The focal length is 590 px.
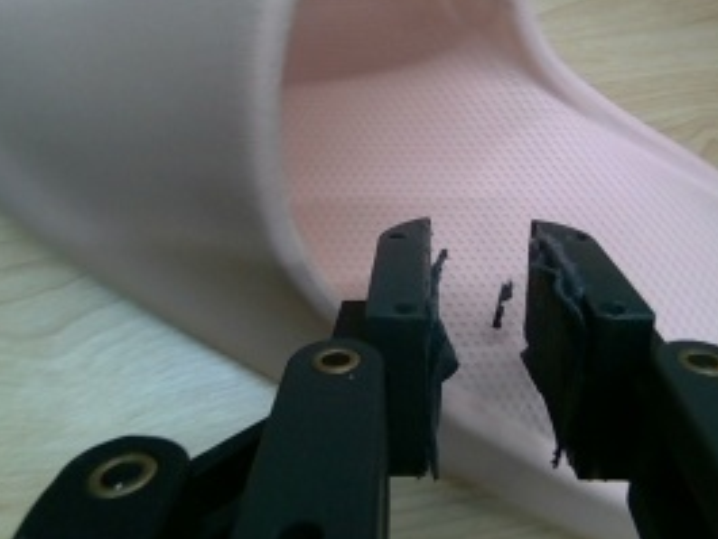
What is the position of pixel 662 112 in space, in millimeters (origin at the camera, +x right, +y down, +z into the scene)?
(91, -47, 167)

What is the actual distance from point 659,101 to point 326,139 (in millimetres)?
102

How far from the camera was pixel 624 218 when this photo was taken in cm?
15.2

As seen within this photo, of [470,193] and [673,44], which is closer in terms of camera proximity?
[470,193]

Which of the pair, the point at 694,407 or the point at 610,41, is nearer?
the point at 694,407

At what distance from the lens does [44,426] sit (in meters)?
0.130

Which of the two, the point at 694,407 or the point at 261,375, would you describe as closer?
the point at 694,407

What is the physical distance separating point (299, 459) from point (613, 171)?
0.134m

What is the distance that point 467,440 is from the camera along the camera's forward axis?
10.9 cm

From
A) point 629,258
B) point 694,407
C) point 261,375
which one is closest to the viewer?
point 694,407

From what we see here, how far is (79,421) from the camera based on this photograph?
131 mm

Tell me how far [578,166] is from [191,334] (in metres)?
0.109

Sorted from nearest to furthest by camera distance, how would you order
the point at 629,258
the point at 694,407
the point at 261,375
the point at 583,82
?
the point at 694,407 < the point at 261,375 < the point at 629,258 < the point at 583,82

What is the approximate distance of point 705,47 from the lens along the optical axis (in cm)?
17.7

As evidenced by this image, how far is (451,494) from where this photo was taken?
12.8 centimetres

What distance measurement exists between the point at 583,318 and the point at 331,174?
8.5 cm

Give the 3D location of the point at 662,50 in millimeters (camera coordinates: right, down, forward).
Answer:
(96, -69, 175)

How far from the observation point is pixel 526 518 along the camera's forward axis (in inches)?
4.91

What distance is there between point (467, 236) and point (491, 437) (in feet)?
0.165

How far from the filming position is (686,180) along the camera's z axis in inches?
6.27

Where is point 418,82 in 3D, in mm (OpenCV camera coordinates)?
(17, -52, 162)

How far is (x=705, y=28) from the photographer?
180 mm

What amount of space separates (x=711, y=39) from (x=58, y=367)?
8.17 inches
